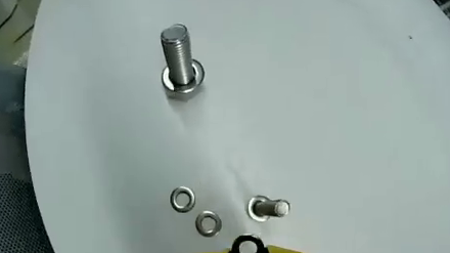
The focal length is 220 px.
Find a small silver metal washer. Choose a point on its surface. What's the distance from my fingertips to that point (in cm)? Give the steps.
Where the fingertips would meet: at (257, 242), depth ~ 12.8 cm
Small silver metal washer: at (183, 190), depth ~ 16.1 cm
Forward = object depth - fingertip depth = 16.1 - 12.8 = 3.3 cm
Right of the fingertips ~ -5.4 cm
Down from the fingertips ~ -2.8 cm
Distance = sqrt(forward**2 + right**2 + down**2) = sqrt(3.3**2 + (-5.4)**2 + (-2.8)**2) = 6.9 cm
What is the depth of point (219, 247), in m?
0.153
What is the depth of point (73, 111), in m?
0.165
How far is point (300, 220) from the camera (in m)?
0.165
